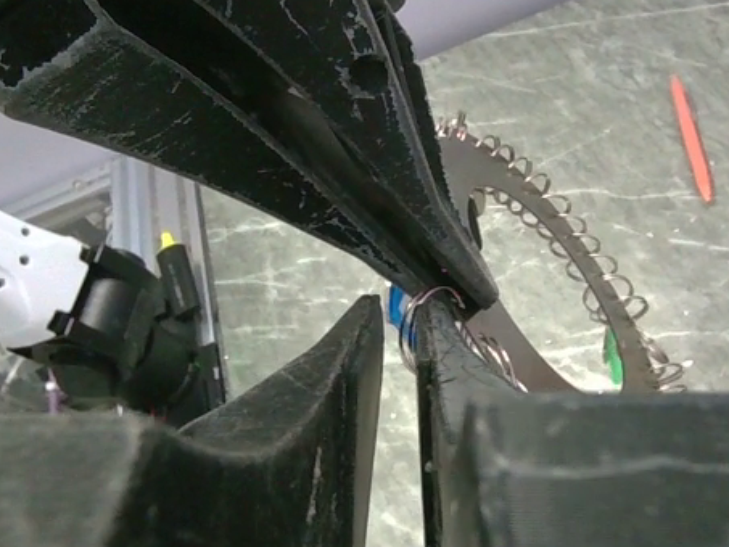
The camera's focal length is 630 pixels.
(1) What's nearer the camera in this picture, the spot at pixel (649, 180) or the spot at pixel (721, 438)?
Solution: spot at pixel (721, 438)
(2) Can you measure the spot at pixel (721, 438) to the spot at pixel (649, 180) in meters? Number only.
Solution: 0.525
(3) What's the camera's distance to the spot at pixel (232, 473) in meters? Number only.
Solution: 0.045
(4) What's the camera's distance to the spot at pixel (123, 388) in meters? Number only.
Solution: 0.460
